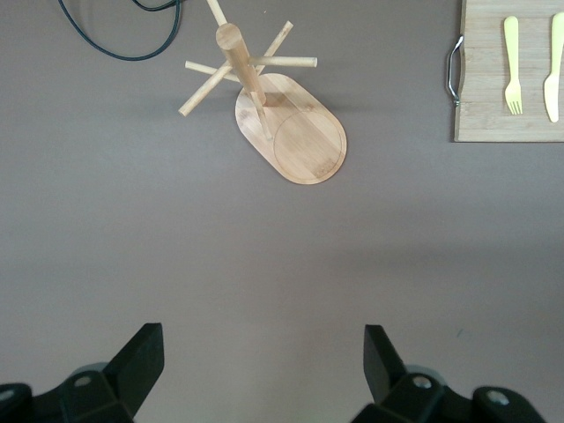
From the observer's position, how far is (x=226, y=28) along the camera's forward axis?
31.8 centimetres

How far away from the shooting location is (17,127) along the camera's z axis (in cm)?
62.1

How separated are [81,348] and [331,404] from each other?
1.656ft

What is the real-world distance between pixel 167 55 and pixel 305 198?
1.157 ft

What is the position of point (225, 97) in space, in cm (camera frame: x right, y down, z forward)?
(-10.6, -21.0, 60.7)

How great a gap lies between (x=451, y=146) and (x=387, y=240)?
0.20 m

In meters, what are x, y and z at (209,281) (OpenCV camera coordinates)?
(-0.143, 0.125, 0.645)

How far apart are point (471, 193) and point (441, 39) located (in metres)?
0.28

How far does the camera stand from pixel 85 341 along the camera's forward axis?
0.67 meters

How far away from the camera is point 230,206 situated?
2.060ft

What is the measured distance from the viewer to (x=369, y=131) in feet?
1.99

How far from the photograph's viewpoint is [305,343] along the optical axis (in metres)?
0.65

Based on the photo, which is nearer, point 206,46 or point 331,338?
point 206,46

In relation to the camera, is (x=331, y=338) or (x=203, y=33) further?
(x=331, y=338)

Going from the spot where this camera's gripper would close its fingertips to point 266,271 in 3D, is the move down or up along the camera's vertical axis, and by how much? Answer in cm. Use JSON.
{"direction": "down", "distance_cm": 4.4}

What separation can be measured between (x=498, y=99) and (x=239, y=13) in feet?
1.54

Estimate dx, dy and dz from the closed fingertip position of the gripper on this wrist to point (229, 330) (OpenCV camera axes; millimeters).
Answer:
(-96, 160, 491)

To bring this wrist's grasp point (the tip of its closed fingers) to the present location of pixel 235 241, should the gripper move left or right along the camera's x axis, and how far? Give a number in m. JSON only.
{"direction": "left", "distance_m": 0.081}

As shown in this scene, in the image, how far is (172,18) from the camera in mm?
593

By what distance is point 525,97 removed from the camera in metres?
0.58

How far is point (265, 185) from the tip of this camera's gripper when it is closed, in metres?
0.47

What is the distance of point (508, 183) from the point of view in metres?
0.61

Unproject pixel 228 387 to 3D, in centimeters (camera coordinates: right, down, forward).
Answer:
(-11.0, 33.9, 66.8)

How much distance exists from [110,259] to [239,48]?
492 millimetres
